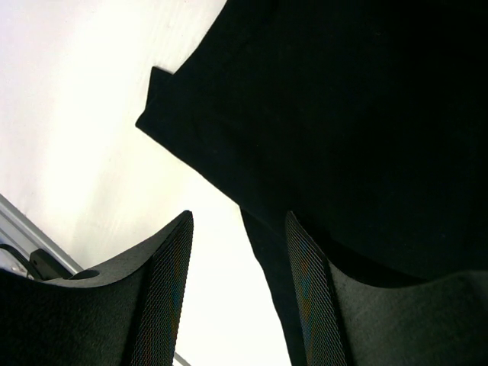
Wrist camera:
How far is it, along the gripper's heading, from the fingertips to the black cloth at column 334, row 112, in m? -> 0.053m.
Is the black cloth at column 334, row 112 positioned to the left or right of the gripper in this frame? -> Right.
